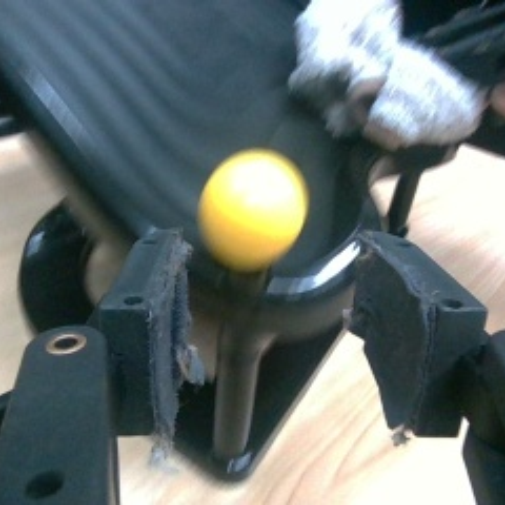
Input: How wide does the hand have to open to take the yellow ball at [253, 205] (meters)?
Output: It measures about 0.029 m.
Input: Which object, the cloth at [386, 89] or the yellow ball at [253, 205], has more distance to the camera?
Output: The cloth, by depth.
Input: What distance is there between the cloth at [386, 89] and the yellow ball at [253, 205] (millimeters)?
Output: Best guess: 141 mm.
